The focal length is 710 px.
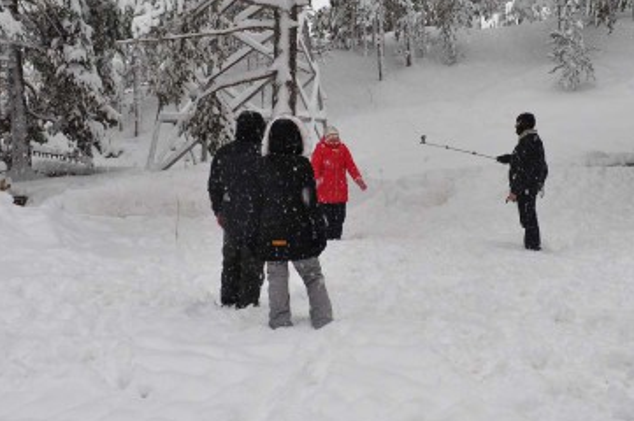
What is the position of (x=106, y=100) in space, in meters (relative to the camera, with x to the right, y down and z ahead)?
(-5.39, -2.84, 18.42)

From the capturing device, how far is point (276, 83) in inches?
537

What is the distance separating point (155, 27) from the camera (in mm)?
12848

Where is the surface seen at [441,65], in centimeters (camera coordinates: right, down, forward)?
(607, -705, 3391)

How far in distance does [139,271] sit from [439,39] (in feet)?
89.3

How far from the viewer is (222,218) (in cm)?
652

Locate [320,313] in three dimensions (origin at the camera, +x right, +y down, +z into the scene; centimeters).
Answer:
(3, 83, 592)

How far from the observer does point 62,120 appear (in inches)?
719

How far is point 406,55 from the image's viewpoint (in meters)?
34.6

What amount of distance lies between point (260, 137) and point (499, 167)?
12146mm

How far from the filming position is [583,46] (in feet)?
94.4

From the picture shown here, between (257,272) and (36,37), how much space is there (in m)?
14.2

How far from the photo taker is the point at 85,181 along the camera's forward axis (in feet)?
58.3

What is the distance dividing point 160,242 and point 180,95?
19.2 feet

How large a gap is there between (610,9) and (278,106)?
1354 centimetres

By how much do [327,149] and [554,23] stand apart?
28.0 metres

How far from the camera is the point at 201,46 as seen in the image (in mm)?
16004

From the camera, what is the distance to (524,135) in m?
10.3
